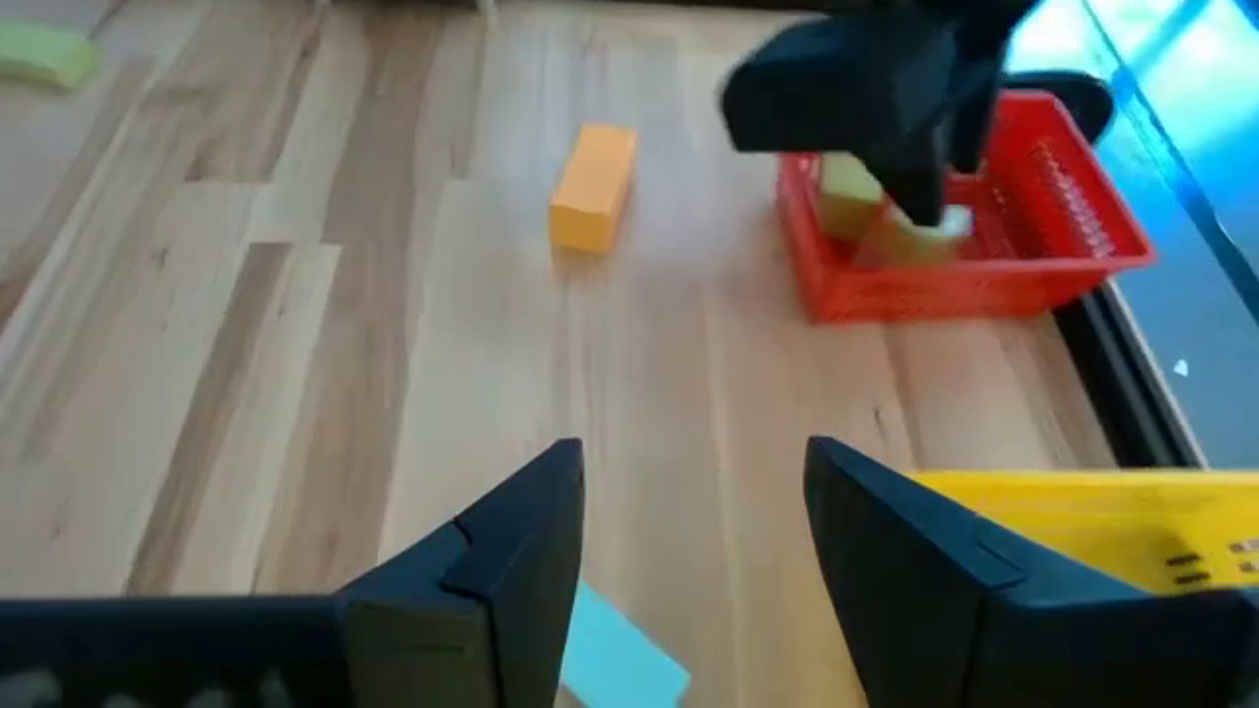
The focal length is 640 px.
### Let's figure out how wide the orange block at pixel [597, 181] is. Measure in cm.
3.2

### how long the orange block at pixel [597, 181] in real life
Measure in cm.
6.8

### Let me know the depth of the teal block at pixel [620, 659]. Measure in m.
0.216

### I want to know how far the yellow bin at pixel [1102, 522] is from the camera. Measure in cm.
25.1

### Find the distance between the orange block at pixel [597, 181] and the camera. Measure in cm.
30.6

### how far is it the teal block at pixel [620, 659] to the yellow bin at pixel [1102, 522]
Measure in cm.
19.8

